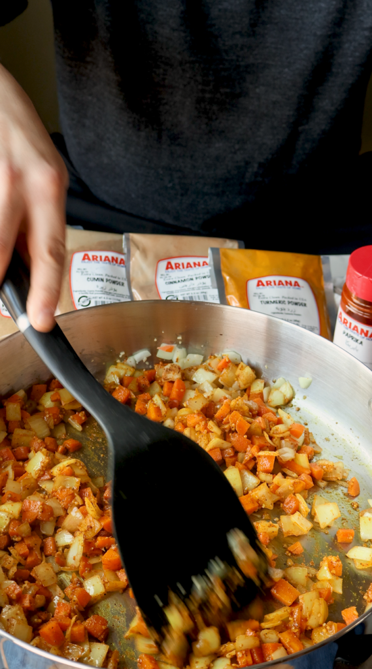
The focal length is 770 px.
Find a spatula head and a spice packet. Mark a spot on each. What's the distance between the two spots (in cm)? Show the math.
Spatula head: at (178, 522), depth ≈ 43.9 cm
Spice packet: at (275, 284), depth ≈ 62.7 cm
Difference across the image ≈ 16.7 cm
Depth difference = 62.7 - 43.9 = 18.8 cm
Total distance = sqrt(difference across the image^2 + depth difference^2) = sqrt(16.7^2 + 18.8^2) = 25.1 cm
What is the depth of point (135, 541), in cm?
43.0
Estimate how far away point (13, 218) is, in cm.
41.3
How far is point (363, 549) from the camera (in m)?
0.472
